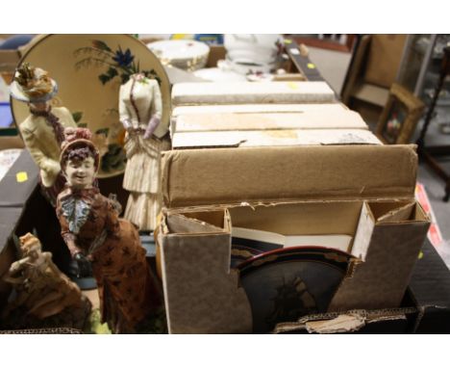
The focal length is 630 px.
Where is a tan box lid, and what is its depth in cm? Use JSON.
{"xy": [287, 174], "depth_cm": 64.1}
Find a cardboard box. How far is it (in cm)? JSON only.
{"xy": [281, 211], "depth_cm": 65.8}
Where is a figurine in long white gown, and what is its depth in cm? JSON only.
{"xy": [142, 147], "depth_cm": 85.0}
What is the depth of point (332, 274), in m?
0.64
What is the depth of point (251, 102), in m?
0.76
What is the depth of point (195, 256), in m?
0.61
